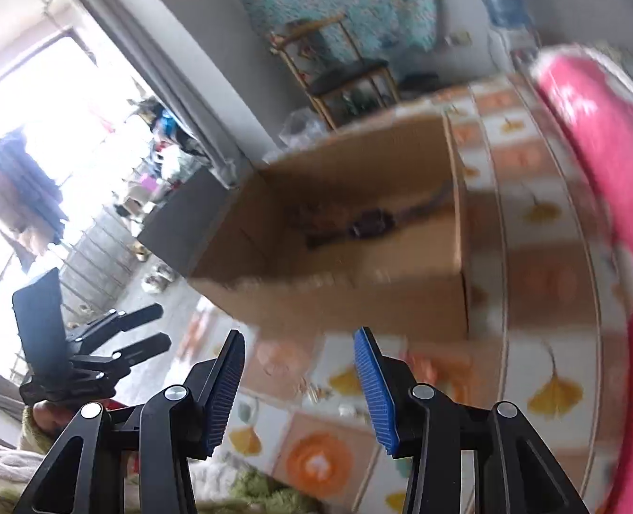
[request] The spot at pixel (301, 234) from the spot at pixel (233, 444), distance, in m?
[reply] Around 0.314 m, point to point.
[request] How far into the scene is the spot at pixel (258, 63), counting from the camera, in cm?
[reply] I'd estimate 157.7 cm.
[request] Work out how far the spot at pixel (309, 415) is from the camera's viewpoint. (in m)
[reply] I'd estimate 0.265 m.
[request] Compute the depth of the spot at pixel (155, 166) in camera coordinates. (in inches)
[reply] Its depth is about 61.3 in.
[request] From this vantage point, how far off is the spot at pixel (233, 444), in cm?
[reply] I'd estimate 27.8 cm.
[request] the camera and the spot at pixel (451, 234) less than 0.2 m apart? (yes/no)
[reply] No.
